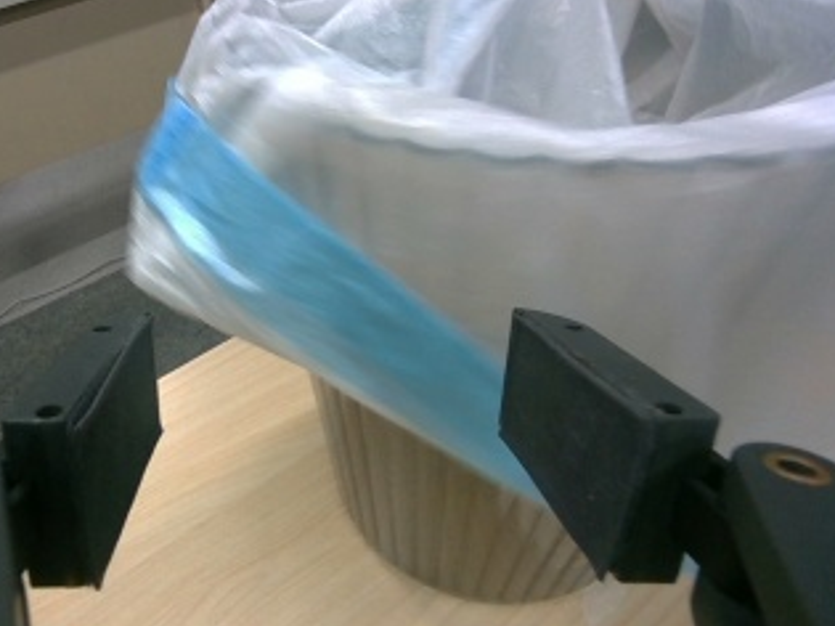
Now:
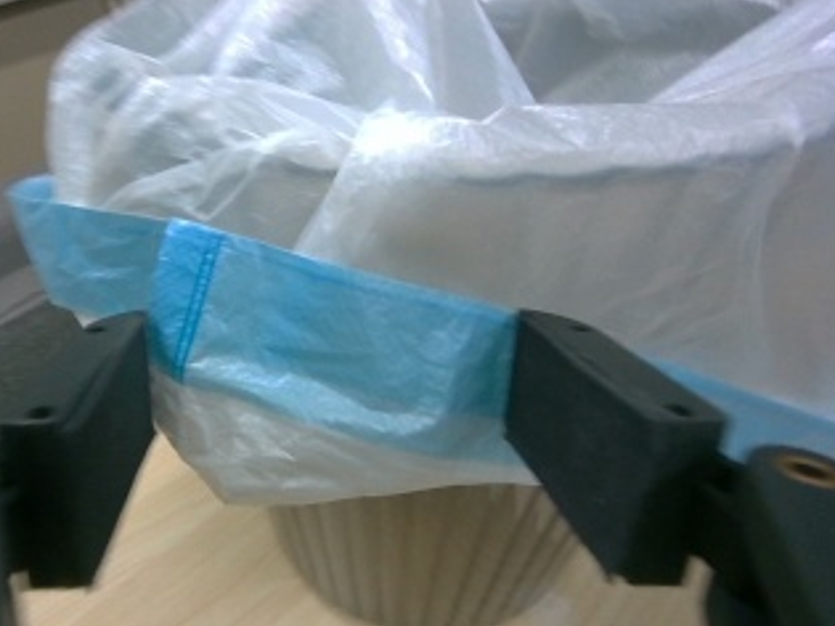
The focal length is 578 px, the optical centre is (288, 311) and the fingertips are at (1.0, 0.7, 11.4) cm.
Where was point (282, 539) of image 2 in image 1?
[346, 501]
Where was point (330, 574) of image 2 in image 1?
[391, 537]
